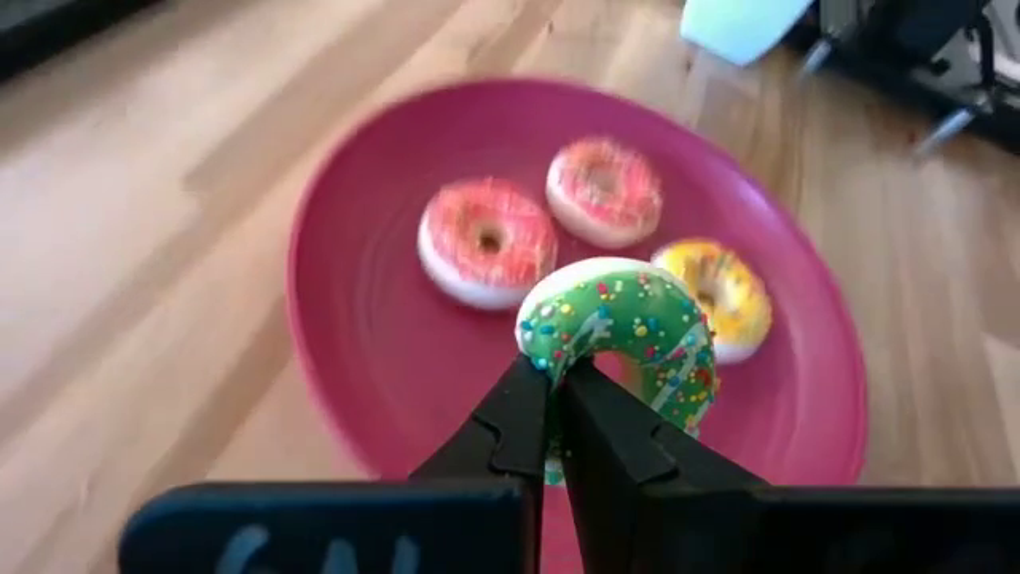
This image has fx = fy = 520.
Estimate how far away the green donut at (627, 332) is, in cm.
11.0
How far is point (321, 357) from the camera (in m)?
0.141
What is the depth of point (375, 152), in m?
0.187
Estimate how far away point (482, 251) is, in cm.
17.8
